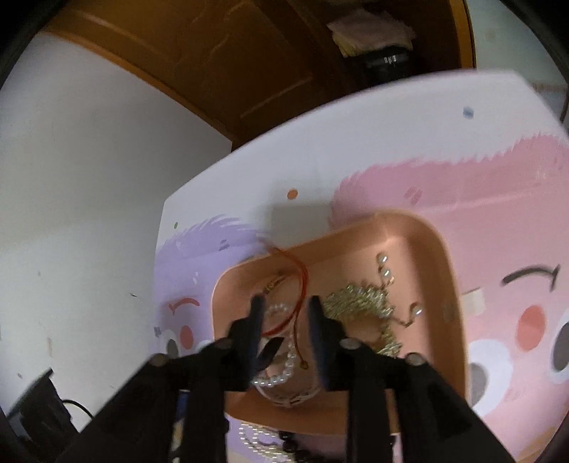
What's the distance from my viewpoint to the spot at (209, 109)?
a) 53.7 centimetres
b) 112.3 centimetres
=> b) 112.3 centimetres
Distance between the spot at (287, 208) and the spot at (177, 228) please
a) 12.2 centimetres
b) 6.9 centimetres
c) 21.5 centimetres
d) 38.2 centimetres
=> c) 21.5 centimetres
Work out how far the spot at (222, 68) is from the spot at (279, 353).
a) 129.7 centimetres
b) 67.0 centimetres
c) 34.6 centimetres
=> a) 129.7 centimetres
The spot at (222, 68) — depth?
a) 85.5 centimetres
b) 47.7 centimetres
c) 26.7 centimetres
=> a) 85.5 centimetres
Report the depth value at the spot at (310, 404).
a) 7.7 centimetres
b) 13.6 centimetres
c) 42.6 centimetres
d) 24.0 centimetres
=> b) 13.6 centimetres
The spot at (177, 228) — depth?
a) 65.4 centimetres
b) 33.1 centimetres
c) 16.8 centimetres
d) 129.1 centimetres
=> b) 33.1 centimetres
Please verify whether the lens is less than 26 centimetres from the spot at (279, 353).
a) Yes
b) No
=> a) Yes
Please tell me the depth of the spot at (238, 359) as seen from the camera.
a) 13.3 centimetres
b) 7.0 centimetres
c) 25.4 centimetres
d) 48.5 centimetres
=> b) 7.0 centimetres
